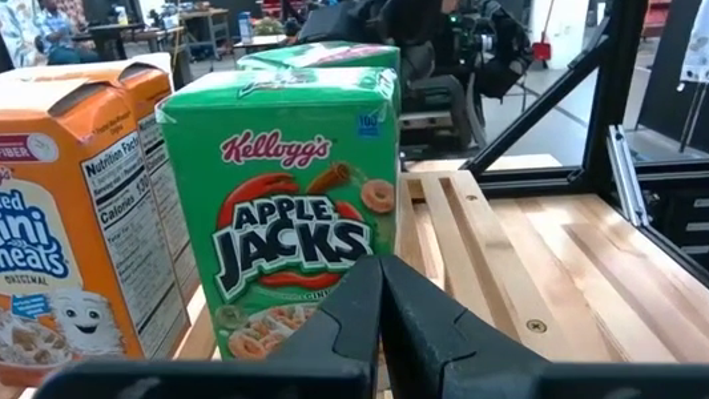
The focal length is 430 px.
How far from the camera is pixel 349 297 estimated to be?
79mm

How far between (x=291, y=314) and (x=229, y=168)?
0.199 feet

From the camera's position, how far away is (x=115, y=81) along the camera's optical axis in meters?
0.164

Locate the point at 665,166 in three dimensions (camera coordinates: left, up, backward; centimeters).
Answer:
(-51.1, 5.4, -71.5)

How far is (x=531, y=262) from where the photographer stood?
0.536 meters

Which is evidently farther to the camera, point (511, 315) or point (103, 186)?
point (511, 315)

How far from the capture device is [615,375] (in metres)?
0.036

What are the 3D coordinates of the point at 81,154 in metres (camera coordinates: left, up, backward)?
(0.087, 0.014, -0.134)

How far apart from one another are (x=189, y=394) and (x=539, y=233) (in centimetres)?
62.4

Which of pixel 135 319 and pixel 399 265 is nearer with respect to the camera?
pixel 399 265

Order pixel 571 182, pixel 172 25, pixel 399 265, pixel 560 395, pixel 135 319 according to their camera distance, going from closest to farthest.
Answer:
pixel 560 395 < pixel 399 265 < pixel 135 319 < pixel 571 182 < pixel 172 25

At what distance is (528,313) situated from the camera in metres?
0.211

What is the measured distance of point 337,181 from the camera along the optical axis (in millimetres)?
137

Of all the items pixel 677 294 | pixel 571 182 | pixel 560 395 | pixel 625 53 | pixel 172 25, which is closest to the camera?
pixel 560 395

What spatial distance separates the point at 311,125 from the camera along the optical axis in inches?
5.11

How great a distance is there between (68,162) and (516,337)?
19.2cm

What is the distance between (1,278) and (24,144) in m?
0.061

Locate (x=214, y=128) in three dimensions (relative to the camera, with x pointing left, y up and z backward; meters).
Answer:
(0.044, 0.022, -0.133)

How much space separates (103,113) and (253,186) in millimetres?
60

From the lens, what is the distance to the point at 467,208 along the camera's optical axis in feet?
1.043

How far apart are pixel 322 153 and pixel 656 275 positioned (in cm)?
51.9

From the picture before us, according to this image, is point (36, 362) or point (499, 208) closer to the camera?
point (36, 362)

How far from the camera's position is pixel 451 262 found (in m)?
0.253
